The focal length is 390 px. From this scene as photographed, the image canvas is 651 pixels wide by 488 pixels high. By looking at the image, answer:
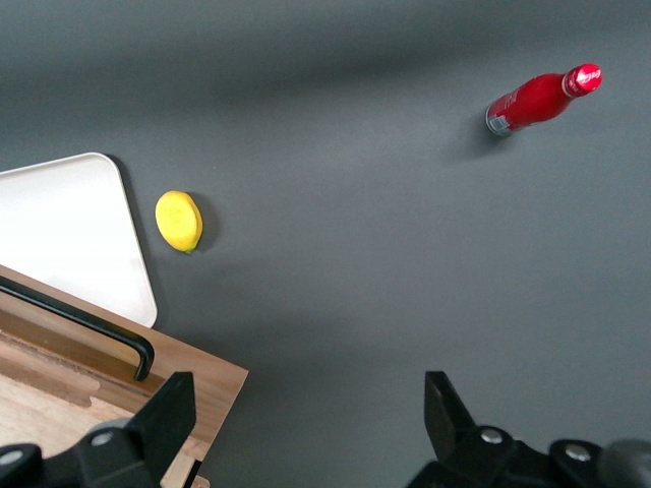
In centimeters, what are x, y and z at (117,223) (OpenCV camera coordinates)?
(-30.8, -3.1, 56.4)

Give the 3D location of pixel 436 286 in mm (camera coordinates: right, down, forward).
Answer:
(159, 63, 585)

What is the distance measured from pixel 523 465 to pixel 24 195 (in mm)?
681

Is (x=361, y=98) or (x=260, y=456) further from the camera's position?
(x=260, y=456)

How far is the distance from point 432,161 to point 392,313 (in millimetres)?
232

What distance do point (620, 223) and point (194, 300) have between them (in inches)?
25.46

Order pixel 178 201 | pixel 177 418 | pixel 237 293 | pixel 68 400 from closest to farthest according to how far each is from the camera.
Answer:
1. pixel 177 418
2. pixel 68 400
3. pixel 178 201
4. pixel 237 293

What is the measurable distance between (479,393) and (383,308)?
0.20m

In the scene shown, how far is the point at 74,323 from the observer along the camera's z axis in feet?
1.09

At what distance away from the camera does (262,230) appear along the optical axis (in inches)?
22.49

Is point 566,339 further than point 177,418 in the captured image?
Yes

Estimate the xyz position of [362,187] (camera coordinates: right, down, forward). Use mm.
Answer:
(46, -82, 568)

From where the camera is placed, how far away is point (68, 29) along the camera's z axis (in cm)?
53.5

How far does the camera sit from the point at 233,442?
60.6 cm

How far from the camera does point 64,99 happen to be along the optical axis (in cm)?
54.4

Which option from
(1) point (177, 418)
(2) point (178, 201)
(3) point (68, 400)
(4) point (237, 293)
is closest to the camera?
(1) point (177, 418)

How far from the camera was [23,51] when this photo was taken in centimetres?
53.6

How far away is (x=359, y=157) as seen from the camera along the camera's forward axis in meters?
0.56

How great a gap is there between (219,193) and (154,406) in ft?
1.57

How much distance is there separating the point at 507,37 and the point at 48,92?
0.65 metres

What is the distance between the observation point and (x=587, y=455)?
8.6 centimetres

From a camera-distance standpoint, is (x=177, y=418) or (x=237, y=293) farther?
(x=237, y=293)

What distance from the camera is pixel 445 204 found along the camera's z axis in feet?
1.88
